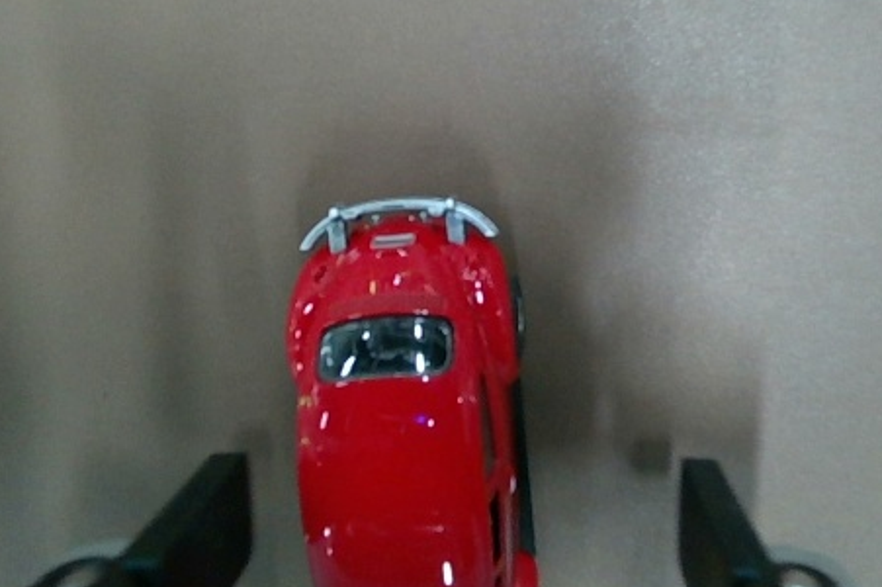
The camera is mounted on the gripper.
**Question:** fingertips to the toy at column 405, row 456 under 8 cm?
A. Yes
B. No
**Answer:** A.

